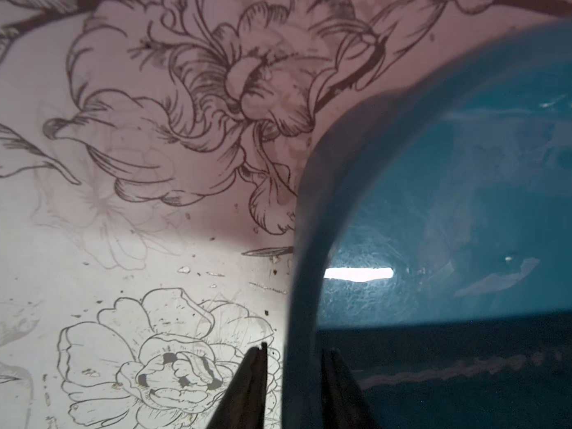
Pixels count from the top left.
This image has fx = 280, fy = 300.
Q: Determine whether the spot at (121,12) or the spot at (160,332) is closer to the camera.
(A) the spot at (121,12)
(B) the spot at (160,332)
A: A
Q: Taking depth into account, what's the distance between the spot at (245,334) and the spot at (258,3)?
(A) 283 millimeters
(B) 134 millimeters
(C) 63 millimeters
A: B
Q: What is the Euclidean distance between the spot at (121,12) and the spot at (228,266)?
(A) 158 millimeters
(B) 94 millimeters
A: B
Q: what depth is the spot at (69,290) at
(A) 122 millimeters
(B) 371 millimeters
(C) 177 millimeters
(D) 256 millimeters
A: A
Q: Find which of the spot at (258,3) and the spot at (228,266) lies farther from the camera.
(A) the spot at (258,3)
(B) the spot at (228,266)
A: B
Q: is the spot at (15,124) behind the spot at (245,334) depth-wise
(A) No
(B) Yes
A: A
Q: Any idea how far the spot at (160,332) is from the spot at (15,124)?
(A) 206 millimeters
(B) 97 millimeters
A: B
